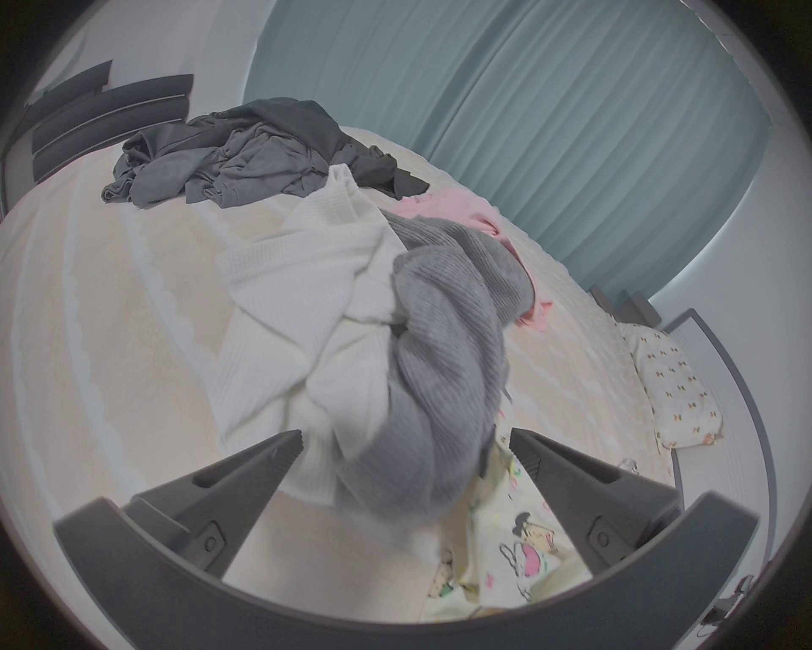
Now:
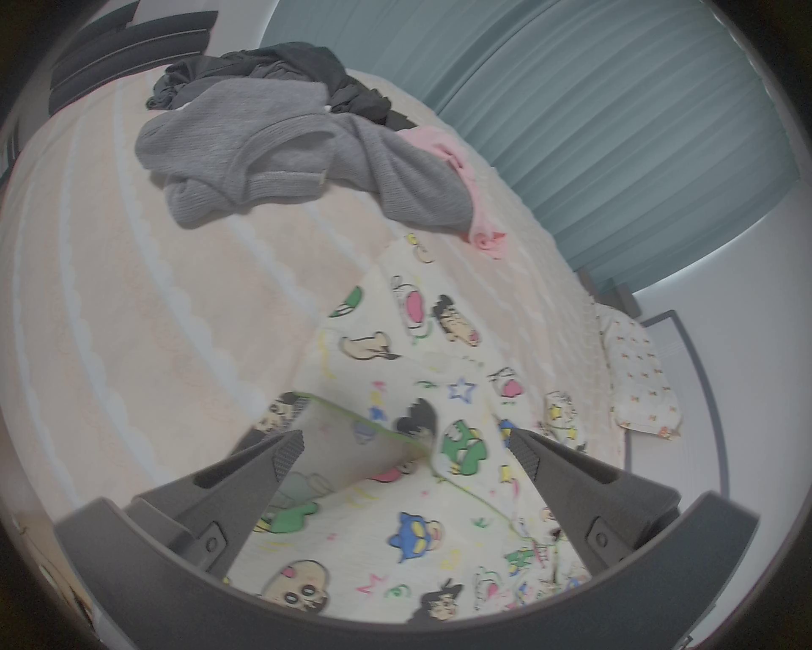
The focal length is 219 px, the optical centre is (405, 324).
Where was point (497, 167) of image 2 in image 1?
[495, 203]
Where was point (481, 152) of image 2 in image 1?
[480, 189]
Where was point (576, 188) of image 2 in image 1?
[577, 209]
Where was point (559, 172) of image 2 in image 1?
[557, 196]
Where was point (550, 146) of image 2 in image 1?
[544, 172]
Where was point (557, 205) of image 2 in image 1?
[561, 230]
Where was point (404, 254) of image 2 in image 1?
hidden
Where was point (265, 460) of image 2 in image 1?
on the gripper
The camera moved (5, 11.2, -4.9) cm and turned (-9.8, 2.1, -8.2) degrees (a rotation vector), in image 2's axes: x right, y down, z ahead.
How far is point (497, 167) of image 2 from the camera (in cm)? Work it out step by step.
Same point in image 1: (495, 203)
Lens distortion: too large to triangulate
Depth ≈ 99.0 cm
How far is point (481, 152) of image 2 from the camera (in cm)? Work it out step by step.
Same point in image 1: (480, 189)
Lens distortion: too large to triangulate
Depth ≈ 96.6 cm
